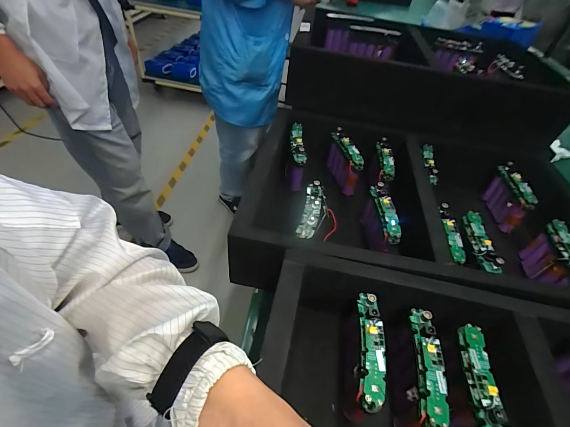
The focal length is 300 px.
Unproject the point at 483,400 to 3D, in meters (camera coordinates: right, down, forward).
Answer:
(0.186, 0.176, 0.283)

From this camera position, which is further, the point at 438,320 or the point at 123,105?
the point at 123,105

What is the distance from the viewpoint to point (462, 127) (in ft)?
1.95

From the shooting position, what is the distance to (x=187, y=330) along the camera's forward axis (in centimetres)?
24.2

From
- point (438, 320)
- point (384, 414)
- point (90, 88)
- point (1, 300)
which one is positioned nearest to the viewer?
point (1, 300)

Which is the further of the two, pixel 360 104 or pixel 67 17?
pixel 67 17

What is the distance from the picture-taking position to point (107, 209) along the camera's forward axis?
332mm

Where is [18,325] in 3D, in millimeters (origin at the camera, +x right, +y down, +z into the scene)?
(-185, 78, 210)

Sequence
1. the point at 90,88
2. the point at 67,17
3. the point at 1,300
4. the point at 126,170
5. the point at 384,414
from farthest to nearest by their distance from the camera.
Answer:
the point at 126,170, the point at 90,88, the point at 67,17, the point at 384,414, the point at 1,300

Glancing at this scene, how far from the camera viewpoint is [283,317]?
0.31 m

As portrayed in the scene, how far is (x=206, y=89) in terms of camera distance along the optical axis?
114.3 cm

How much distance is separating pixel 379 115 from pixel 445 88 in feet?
0.40

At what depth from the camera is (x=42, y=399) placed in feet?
0.80

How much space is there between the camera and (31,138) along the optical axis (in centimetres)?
109.3

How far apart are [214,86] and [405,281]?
3.302ft

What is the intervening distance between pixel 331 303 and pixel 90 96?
844mm

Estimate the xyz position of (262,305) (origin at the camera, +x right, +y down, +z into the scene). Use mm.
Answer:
(-33, 133, 439)

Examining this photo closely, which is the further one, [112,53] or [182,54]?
[182,54]

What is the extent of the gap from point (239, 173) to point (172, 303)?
44.47 inches

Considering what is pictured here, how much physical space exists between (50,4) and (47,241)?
772 mm

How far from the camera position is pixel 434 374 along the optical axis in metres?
0.29

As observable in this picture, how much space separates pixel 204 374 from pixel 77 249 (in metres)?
0.17

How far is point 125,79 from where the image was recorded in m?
0.95
